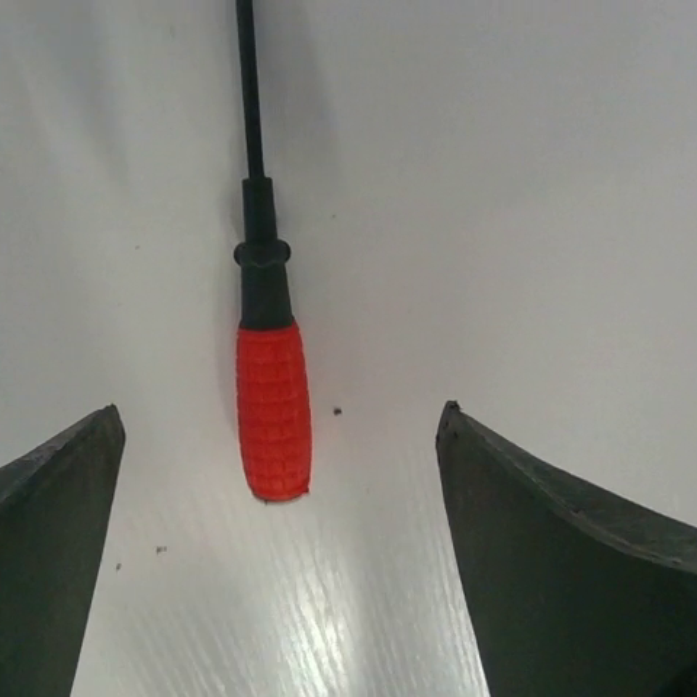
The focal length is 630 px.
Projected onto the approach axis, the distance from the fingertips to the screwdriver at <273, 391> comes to 0.025 metres.
